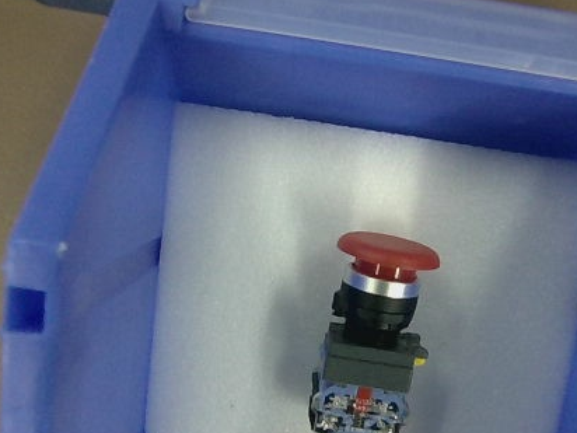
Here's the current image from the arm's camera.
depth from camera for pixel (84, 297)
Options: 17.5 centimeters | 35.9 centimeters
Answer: 17.5 centimeters
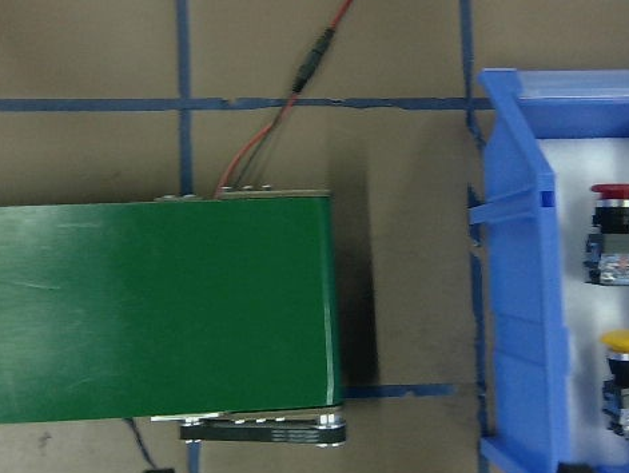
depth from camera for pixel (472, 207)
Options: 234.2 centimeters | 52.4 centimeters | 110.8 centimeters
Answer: 52.4 centimeters
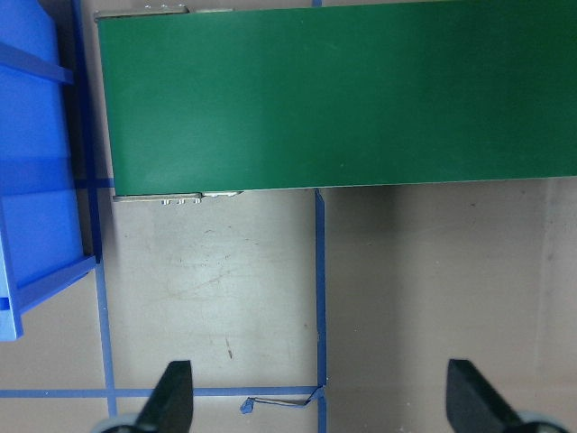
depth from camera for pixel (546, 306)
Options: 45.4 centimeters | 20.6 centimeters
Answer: 45.4 centimeters
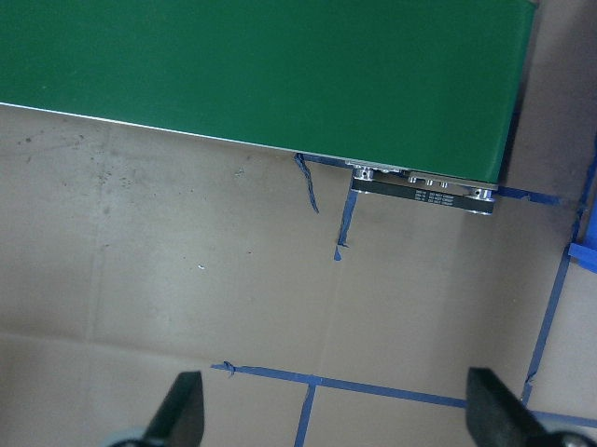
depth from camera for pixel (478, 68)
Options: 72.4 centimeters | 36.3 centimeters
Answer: 36.3 centimeters
